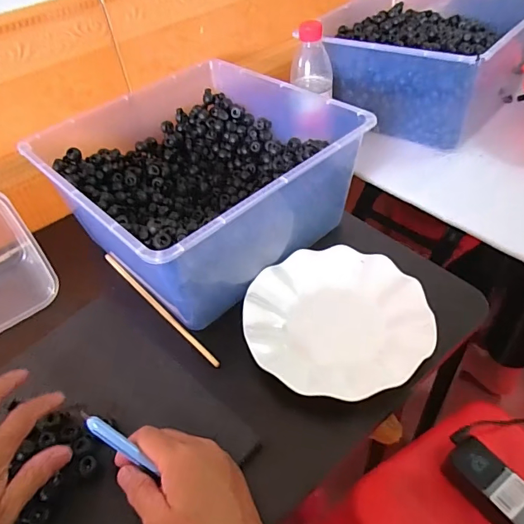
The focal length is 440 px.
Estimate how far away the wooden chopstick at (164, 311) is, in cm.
50.4
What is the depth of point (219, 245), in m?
0.48
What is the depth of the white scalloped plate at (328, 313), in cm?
45.8
